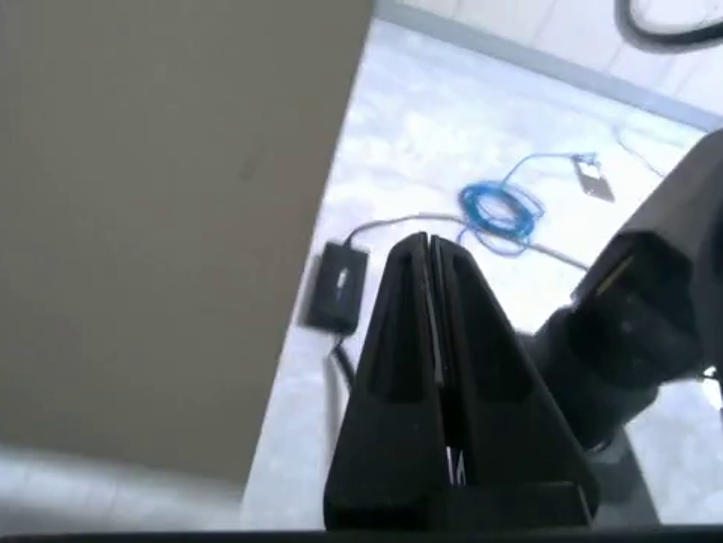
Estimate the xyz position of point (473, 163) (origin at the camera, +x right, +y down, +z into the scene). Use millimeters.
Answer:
(322, -310, 1395)

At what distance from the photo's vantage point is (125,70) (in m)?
0.30

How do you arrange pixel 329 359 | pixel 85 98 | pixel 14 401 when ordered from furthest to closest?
pixel 329 359
pixel 14 401
pixel 85 98

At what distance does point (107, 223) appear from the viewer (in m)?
0.38

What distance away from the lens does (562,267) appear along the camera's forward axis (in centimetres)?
120.9

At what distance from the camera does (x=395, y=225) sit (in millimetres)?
1137

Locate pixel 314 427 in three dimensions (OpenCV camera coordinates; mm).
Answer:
(-78, 258, 812)

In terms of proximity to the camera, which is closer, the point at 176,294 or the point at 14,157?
the point at 14,157

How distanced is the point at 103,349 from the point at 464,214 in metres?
0.93

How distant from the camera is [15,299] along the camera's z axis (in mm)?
428

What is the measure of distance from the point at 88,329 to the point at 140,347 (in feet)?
0.16

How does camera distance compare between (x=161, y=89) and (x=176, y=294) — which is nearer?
(x=161, y=89)

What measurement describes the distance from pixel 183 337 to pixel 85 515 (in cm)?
34.4

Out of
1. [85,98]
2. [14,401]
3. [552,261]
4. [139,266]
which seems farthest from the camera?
[552,261]

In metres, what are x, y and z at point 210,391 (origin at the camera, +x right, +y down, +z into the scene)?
(-0.171, 0.136, 0.562)

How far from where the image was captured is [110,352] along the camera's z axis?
0.49 m

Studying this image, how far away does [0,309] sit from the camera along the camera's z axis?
435mm

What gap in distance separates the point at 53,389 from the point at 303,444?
376 mm

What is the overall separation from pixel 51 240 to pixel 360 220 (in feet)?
2.52

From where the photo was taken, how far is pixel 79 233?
386 millimetres

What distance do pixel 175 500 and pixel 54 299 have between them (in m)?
0.38

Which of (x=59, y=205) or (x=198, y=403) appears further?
(x=198, y=403)

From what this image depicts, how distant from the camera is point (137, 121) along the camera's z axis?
327 mm
